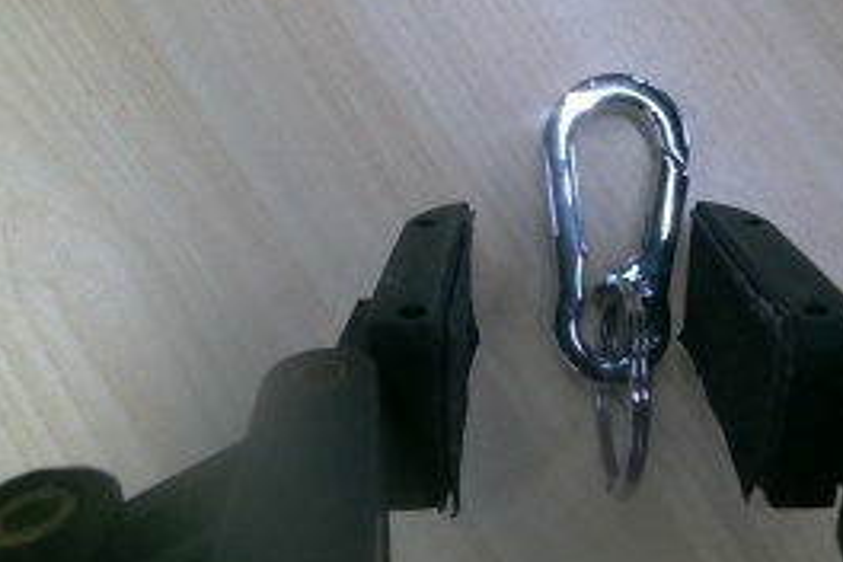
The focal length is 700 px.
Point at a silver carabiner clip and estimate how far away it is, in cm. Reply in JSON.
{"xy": [617, 362], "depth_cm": 11.6}
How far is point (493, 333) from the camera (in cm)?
11.8
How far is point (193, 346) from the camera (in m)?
0.119
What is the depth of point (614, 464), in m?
0.117
